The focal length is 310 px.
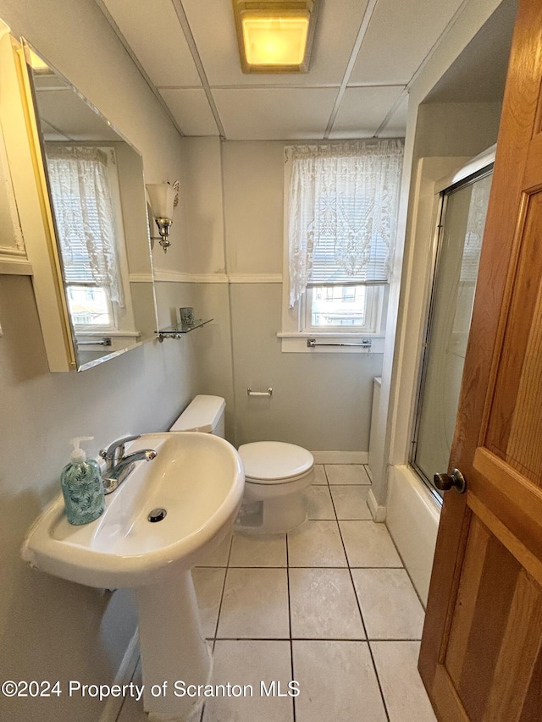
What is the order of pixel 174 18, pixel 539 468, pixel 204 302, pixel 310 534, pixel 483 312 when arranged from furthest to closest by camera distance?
pixel 204 302
pixel 310 534
pixel 174 18
pixel 483 312
pixel 539 468

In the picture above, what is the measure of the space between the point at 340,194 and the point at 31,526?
2102 millimetres

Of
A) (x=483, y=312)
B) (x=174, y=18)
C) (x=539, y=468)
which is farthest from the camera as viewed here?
(x=174, y=18)

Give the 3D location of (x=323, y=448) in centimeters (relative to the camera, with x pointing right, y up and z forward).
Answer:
(41, -68, 238)

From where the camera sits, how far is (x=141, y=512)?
104 centimetres

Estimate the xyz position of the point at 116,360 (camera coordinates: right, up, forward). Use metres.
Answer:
(-0.55, 0.00, 1.08)

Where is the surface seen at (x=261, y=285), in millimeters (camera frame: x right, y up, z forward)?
(-66, 510, 2066)

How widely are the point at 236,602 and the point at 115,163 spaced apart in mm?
1847

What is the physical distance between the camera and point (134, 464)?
1026 millimetres

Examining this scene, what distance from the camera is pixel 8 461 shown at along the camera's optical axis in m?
0.67

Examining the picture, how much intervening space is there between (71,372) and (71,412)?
0.11 m

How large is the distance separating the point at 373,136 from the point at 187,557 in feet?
7.53

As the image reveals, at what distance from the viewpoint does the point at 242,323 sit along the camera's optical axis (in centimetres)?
213

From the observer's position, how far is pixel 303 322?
216 cm

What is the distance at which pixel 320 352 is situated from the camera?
2184 millimetres

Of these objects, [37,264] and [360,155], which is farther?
[360,155]

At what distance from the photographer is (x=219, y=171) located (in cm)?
189

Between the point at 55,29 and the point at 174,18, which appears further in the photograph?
the point at 174,18

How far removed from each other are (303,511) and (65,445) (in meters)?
1.42

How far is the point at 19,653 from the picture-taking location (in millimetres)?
686

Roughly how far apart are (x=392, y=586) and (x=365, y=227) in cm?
196

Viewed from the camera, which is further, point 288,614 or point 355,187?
point 355,187

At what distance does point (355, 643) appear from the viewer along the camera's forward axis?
1.22 m
